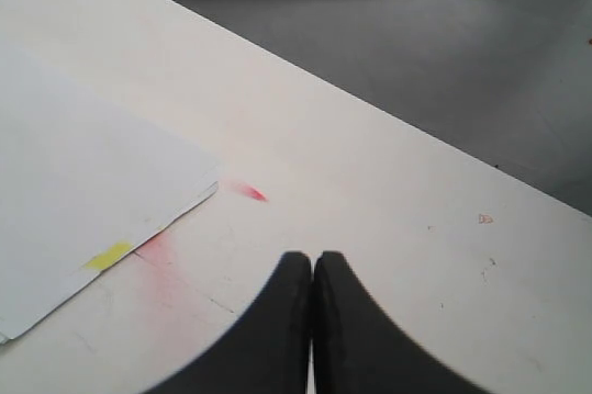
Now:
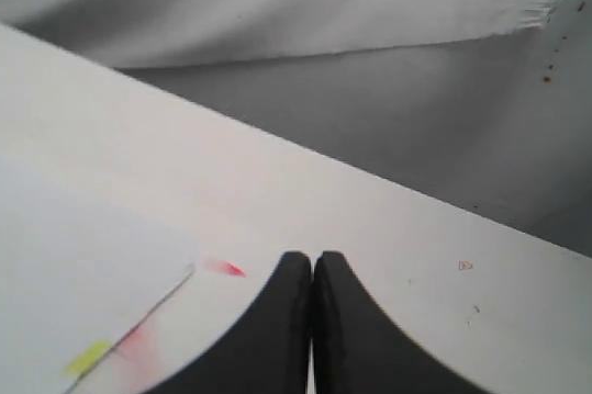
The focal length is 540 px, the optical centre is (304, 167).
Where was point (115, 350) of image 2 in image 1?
[136, 253]
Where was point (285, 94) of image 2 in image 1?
[317, 31]
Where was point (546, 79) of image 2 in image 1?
[591, 41]
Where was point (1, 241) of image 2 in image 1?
[30, 139]
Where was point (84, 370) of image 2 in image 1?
[105, 269]
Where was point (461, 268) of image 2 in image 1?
[481, 221]
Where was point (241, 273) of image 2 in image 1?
[263, 199]
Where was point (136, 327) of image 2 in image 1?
[158, 235]
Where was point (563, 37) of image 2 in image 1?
out of view
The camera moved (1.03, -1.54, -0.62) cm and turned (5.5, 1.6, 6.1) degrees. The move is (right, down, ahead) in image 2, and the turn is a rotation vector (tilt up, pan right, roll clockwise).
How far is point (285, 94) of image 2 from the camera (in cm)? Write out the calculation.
Same point in image 1: (317, 31)
Lens distortion: small
With the camera's turn undone = (317, 31) rotated by (-5.5, -1.6, -6.1) degrees = (290, 85)
Disparity in y = 85 - 94 = -9 px, too small to triangulate
Depth by eye ~ 96.9 cm
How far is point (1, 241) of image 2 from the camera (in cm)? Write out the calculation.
Same point in image 1: (30, 139)
Lens distortion: small
With the camera's turn undone = (30, 139) rotated by (-5.5, -1.6, -6.1) degrees = (11, 221)
Disparity in y = 221 - 241 = -20 px
Pixels from centre = 221 - 167 = 54 px
Depth = (focal length * move down - pixels from centre * move ahead) / disparity = (540 * (-1.54) - 54 * (-0.62)) / (-20) = (-831.6 - (-33.48)) / (-20) = -798.12 / (-20) = 39.9 cm
